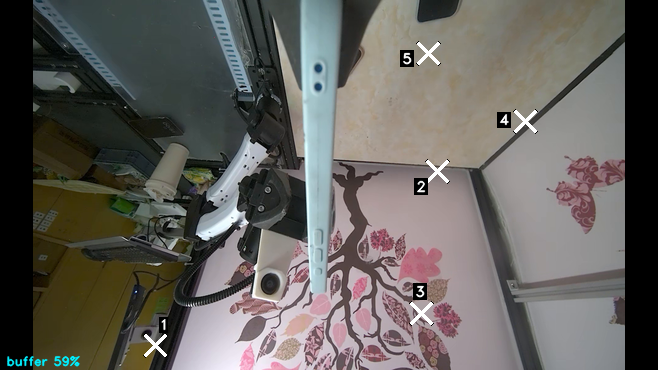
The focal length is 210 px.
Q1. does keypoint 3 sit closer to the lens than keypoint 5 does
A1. nope

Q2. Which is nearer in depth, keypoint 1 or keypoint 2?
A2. keypoint 1

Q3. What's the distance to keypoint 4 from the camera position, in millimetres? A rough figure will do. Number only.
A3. 607

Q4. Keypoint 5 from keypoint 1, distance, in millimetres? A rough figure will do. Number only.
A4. 1101

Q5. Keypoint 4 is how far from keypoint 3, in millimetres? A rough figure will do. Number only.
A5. 634

